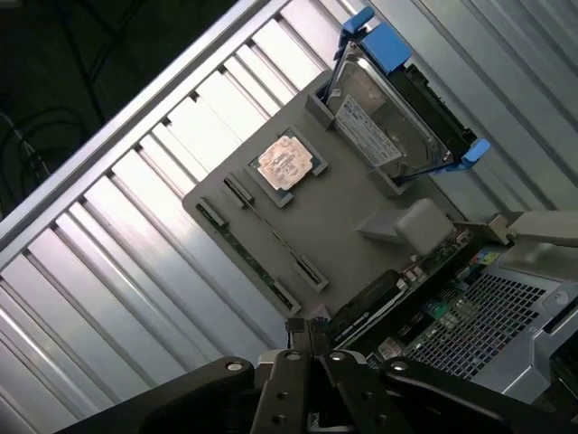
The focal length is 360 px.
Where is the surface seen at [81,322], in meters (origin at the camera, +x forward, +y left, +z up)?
(0.370, 0.217, -0.106)

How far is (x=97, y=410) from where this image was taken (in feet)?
1.222

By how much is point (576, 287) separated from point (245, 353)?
288 mm

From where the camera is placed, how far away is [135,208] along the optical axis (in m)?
0.370

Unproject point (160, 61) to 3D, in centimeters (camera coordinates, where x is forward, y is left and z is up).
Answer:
(113.7, 41.1, 51.7)

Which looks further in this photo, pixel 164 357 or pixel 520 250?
pixel 164 357

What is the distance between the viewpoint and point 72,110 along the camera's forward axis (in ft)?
3.803

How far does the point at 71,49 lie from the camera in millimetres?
1082

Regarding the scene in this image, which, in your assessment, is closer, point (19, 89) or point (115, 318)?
point (115, 318)

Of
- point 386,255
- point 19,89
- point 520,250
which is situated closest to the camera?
point 520,250

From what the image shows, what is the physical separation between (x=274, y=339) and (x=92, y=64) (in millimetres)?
1171

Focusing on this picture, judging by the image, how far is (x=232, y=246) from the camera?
342 mm

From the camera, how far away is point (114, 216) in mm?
369

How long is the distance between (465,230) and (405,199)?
0.084m

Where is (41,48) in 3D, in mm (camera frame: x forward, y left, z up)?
(1157, 810, 569)

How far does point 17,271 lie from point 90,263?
78mm

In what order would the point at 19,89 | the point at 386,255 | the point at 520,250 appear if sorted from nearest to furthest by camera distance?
the point at 520,250 → the point at 386,255 → the point at 19,89

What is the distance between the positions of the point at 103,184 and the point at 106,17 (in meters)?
1.062

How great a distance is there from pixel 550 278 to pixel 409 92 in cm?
17.2

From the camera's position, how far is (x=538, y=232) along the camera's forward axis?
0.279 meters

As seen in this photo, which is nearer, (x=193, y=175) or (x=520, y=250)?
(x=520, y=250)

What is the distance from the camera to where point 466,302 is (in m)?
0.308

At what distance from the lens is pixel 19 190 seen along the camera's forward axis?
1.198m
